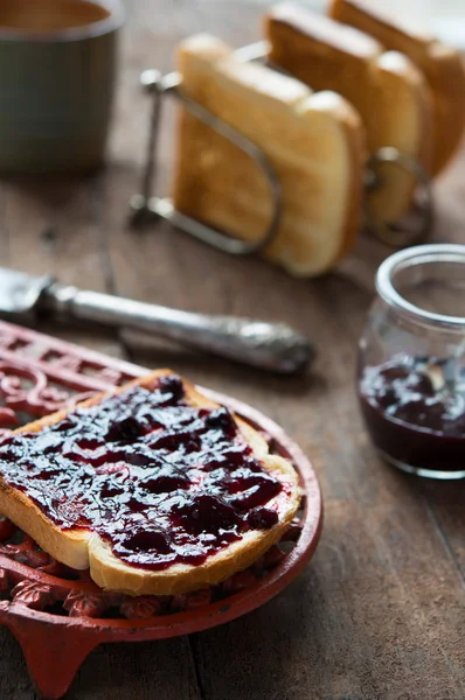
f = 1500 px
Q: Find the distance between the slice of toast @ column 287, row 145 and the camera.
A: 664 millimeters
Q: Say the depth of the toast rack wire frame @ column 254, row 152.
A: 671 millimeters
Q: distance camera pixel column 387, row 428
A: 562 millimeters
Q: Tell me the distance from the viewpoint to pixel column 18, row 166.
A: 732 millimeters
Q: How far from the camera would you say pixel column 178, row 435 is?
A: 522 millimeters
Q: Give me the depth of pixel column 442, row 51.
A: 711 millimeters
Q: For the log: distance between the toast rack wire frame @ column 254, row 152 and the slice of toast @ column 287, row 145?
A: 17 millimeters
